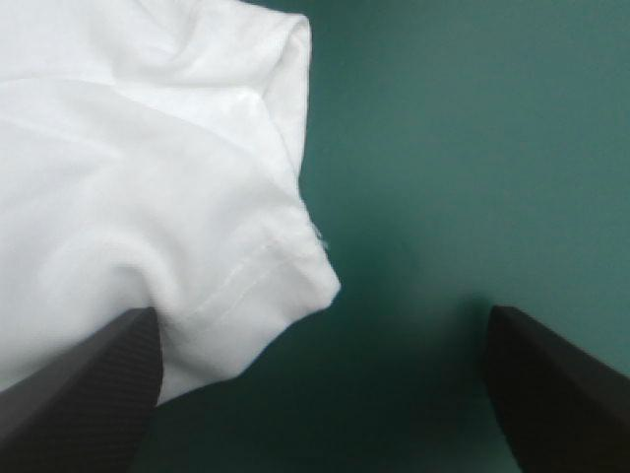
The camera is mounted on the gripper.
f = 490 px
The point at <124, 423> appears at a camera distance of 102 mm.
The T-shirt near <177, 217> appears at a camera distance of 122 mm.
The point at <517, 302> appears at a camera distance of 132 mm.
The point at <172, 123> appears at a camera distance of 125 mm.
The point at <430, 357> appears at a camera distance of 132 mm.
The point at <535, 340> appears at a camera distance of 99 mm.
